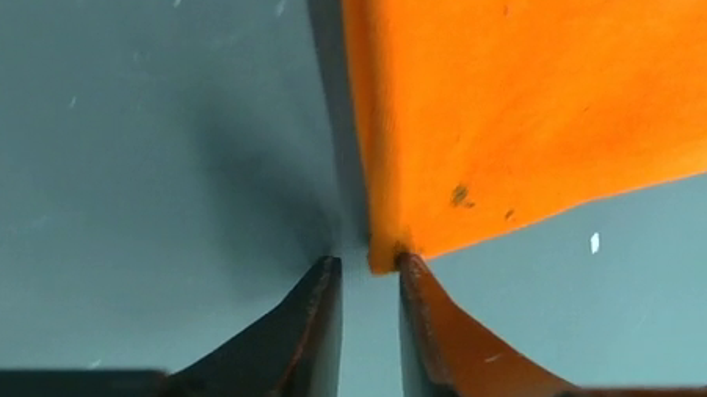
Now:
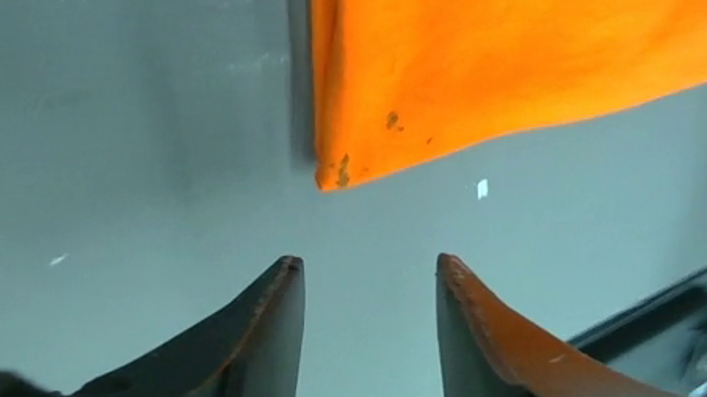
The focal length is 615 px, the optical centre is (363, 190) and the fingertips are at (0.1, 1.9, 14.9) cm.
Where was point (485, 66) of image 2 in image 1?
[586, 121]
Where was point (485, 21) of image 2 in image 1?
[585, 66]
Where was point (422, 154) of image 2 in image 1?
[500, 228]
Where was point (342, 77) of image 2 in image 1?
[386, 160]
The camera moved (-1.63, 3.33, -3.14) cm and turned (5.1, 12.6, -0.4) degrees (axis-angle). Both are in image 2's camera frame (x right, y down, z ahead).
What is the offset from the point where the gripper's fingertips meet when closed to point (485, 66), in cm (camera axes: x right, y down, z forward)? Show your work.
Match in image 1: (586, 121)
Lens distortion: small
Corrected for the turn = (586, 121) rotated by (-5.1, -12.6, 0.4) degrees = (441, 179)
Parallax in y = 179 − 66 = 113 px
Pixels from centre = 179 − 190 = -11 px
Depth = (focal length × move down − pixels from centre × move ahead) / parallax = (615 × 3.33 − (-11) × (-3.14)) / 113 = (2047.95 − 34.54) / 113 = 2013.41 / 113 = 17.8 cm
Right of the camera = (x − centre x) × depth / focal length = (485 − 363) × 17.8 / 615 = 3.5 cm
Down from the camera = (y − centre y) × depth / focal length = (66 − 190) × 17.8 / 615 = -3.6 cm
Offset = (right, down, depth) − fingertips = (3.5, -3.6, 17.8) − (0.1, 1.9, 14.9) = (3.4, -5.5, 2.9) cm
Would the fingertips close on that exact spot? no
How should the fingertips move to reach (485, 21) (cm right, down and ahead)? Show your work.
Match in image 1: (585, 66)
Lens distortion: small
Corrected for the turn = (585, 66) rotated by (-5.1, -12.6, 0.4) degrees = (440, 128)
Parallax in y = 128 − 21 = 107 px
Pixels from centre = 128 − 190 = -62 px
Depth = (focal length × move down − pixels from centre × move ahead) / parallax = (615 × 3.33 − (-62) × (-3.14)) / 107 = (2047.95 − 194.68) / 107 = 1853.27 / 107 = 17.3 cm
Right of the camera = (x − centre x) × depth / focal length = (485 − 363) × 17.3 / 615 = 3.4 cm
Down from the camera = (y − centre y) × depth / focal length = (21 − 190) × 17.3 / 615 = -4.8 cm
Offset = (right, down, depth) − fingertips = (3.4, -4.8, 17.3) − (0.1, 1.9, 14.9) = (3.3, -6.7, 2.4) cm
Would the fingertips close on that exact spot? no
